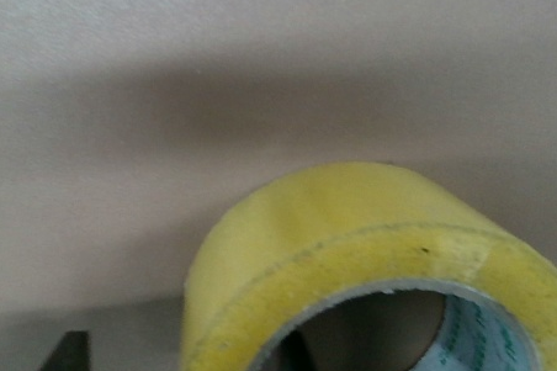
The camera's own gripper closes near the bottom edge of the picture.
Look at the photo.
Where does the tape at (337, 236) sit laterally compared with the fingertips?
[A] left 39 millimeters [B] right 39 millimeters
[B]
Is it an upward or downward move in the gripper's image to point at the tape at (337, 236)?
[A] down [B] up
[B]
